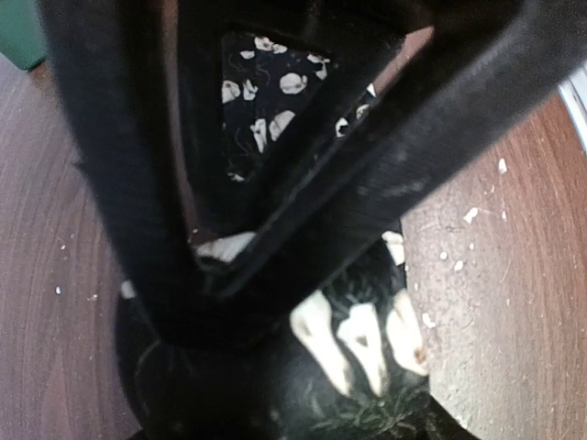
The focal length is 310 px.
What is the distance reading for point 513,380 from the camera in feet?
0.297

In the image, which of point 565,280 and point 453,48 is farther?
point 565,280

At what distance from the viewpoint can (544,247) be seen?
0.347 ft

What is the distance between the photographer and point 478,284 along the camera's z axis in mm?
104

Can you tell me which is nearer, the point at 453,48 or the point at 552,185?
the point at 453,48

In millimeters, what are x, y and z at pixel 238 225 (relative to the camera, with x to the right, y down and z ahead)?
(-18, -1, 88)

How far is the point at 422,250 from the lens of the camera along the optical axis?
0.110 meters

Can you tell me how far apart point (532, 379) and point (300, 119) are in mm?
129

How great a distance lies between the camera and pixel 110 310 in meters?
0.110

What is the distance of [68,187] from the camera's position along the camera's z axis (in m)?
0.131

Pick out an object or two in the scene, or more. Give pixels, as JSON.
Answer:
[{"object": "roll", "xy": [358, 348]}]

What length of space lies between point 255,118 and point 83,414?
0.154m

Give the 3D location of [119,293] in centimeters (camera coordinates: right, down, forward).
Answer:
(-7.6, 2.7, 11.2)

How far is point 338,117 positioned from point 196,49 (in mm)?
40

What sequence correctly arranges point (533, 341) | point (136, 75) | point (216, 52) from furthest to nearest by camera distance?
1. point (533, 341)
2. point (216, 52)
3. point (136, 75)

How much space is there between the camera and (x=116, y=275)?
4.52 inches

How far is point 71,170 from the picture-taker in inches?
5.30

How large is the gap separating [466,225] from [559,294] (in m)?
0.056
